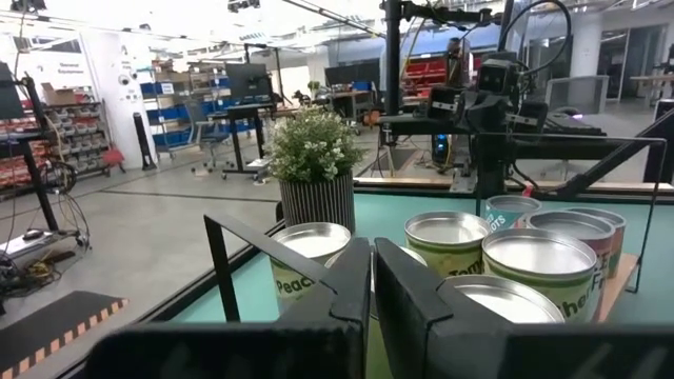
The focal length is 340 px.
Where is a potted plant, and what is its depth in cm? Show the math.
Pixel: (314, 154)
Edges: (270, 163), (351, 171)
Span in pixels = √((351 - 270)² + (171 - 163)²) = 81 px
Real span ≈ 13.6 cm
Distance = focal length × real span / span in pixels = 340 × 13.6 / 81 = 57.1 cm
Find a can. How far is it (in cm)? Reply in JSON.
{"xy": [537, 257], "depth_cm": 22.7}
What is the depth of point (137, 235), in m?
3.08
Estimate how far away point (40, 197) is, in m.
2.87
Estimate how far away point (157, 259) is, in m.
2.58
